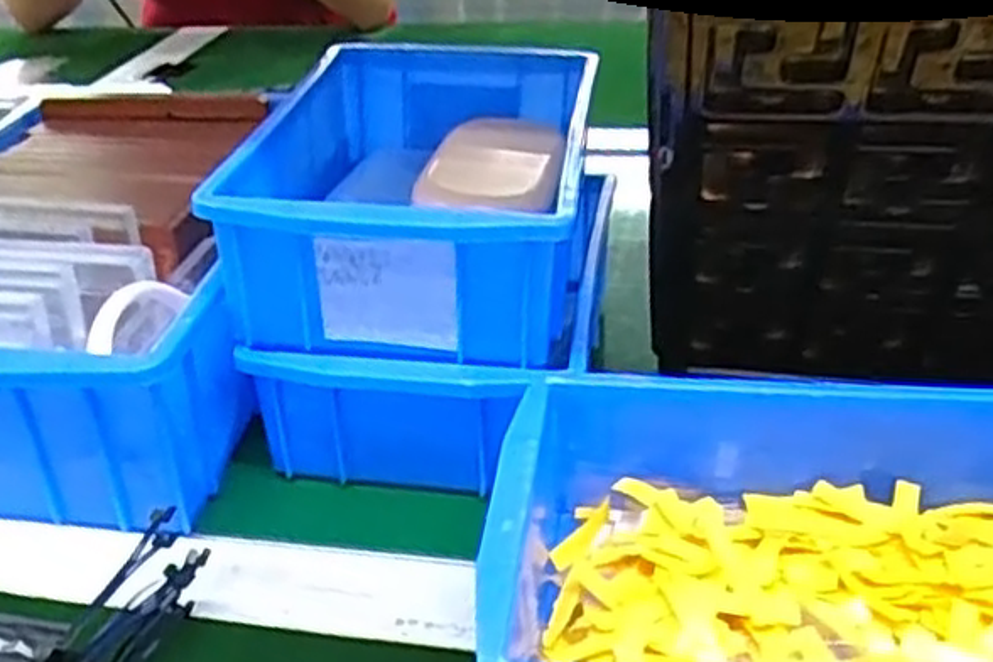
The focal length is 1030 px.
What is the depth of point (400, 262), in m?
0.404
